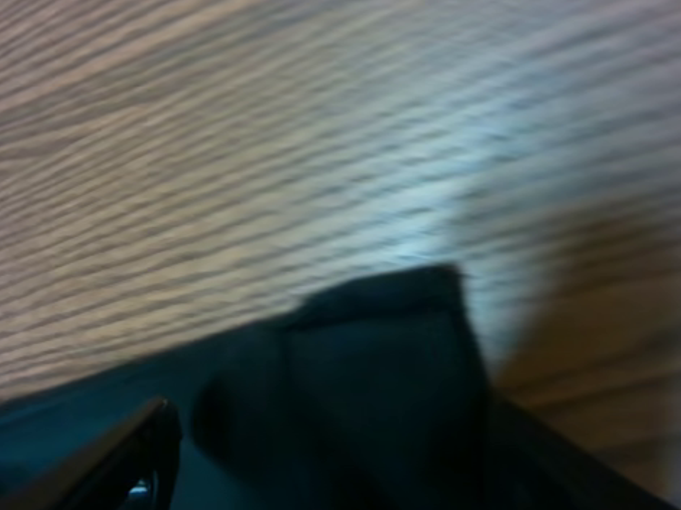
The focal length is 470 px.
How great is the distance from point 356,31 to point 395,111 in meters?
0.021

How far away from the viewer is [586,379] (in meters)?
0.093

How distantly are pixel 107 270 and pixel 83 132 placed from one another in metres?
0.042

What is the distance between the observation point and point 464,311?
3.95 inches

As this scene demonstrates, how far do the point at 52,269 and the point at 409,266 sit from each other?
110 millimetres

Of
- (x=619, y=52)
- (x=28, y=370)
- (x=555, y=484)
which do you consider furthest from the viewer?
(x=28, y=370)

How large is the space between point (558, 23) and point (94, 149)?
0.122 meters

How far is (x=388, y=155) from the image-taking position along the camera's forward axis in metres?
0.105

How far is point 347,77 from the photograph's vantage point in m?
0.107

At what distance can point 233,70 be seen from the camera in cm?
11.7

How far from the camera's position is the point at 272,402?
0.113 metres

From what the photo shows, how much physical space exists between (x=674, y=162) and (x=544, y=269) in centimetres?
3.0

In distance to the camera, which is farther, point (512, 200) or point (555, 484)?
point (512, 200)

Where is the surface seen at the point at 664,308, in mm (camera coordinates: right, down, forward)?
(60, 10, 88)

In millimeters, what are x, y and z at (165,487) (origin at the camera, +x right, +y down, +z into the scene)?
(-33, 44, 88)

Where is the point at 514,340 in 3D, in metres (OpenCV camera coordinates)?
(0.036, 0.018, 0.097)

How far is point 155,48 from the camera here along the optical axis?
0.125 m

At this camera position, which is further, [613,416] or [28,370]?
[28,370]

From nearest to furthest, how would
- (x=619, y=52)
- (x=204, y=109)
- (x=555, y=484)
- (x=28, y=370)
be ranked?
(x=555, y=484), (x=619, y=52), (x=204, y=109), (x=28, y=370)

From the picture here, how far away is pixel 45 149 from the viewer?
14.0 centimetres

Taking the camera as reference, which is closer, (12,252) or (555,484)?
(555,484)

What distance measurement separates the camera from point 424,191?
0.102 metres

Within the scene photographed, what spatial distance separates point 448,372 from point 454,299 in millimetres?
15
